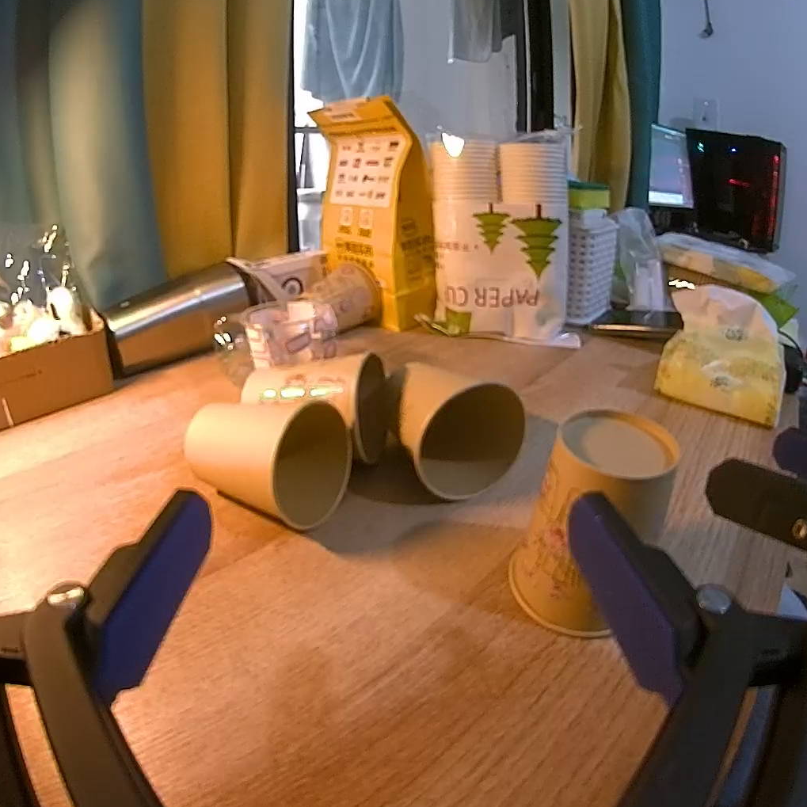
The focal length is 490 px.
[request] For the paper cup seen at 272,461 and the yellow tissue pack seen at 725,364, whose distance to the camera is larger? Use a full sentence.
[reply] Looking at the paper cup seen at 272,461 and the yellow tissue pack seen at 725,364, the one further back is the yellow tissue pack.
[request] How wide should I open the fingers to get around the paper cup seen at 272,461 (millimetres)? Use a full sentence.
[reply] The paper cup seen at 272,461 is approximately 55 millimetres in width.
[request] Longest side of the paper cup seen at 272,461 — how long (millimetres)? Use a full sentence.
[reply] Measured end to end, the paper cup seen at 272,461 is approximately 93 millimetres.
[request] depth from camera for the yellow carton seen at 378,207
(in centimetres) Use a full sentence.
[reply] The depth of the yellow carton seen at 378,207 is 50.5 centimetres.
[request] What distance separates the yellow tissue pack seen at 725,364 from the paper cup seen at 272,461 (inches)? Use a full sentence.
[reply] The paper cup seen at 272,461 lies at a distance from the yellow tissue pack seen at 725,364 of about 14.4 inches.
